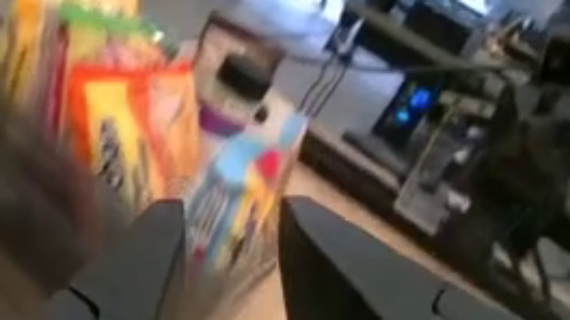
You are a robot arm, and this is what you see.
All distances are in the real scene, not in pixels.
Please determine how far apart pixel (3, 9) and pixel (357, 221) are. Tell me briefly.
About 280 centimetres.
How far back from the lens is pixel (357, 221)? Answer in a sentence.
I'd estimate 74 centimetres.
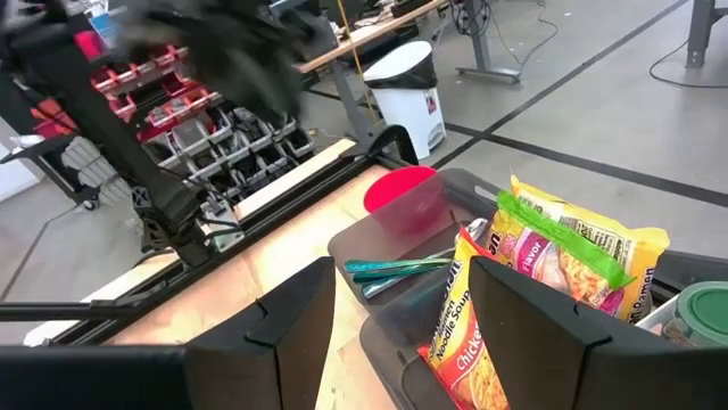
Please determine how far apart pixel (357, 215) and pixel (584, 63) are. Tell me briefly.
About 271 centimetres.
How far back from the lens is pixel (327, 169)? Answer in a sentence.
I'd estimate 74 centimetres.
